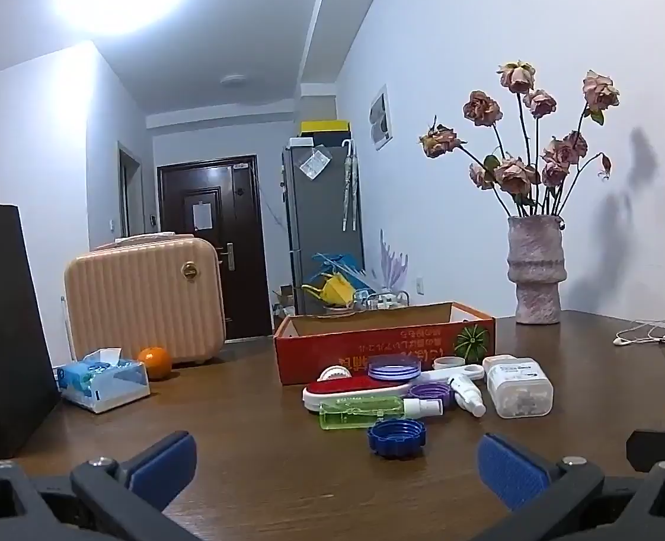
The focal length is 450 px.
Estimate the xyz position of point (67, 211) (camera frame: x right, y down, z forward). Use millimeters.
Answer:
(-1829, -459, 2667)

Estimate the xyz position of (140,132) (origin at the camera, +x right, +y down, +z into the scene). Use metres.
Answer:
(-2.058, -1.535, 4.322)

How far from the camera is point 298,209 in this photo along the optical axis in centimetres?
345.4

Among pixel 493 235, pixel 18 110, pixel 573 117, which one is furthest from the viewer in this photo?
pixel 18 110

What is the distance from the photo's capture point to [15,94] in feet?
8.37

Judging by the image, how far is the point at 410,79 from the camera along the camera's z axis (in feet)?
7.03

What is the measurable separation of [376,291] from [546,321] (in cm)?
191.9

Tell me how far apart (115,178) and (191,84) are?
1270 millimetres

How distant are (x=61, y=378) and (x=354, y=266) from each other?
8.588 ft

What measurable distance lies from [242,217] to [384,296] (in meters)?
3.06

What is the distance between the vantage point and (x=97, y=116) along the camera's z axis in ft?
9.67

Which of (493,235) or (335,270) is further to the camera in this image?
(335,270)

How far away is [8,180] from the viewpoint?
2559 millimetres

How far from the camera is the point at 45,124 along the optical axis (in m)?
2.61

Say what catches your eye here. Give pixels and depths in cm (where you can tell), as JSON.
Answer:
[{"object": "green spray bottle", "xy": [362, 410], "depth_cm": 44.2}, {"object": "clear rectangular container", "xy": [518, 387]}, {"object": "red cardboard box", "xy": [381, 339], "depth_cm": 60.5}, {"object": "dark blue cap", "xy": [397, 436], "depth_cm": 38.3}, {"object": "blue-rimmed lid", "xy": [392, 369], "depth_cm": 51.2}, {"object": "purple cap", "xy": [431, 391], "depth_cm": 48.6}]

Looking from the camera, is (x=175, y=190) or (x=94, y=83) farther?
(x=175, y=190)

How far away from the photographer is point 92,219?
9.234 feet

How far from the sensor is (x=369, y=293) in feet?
9.05
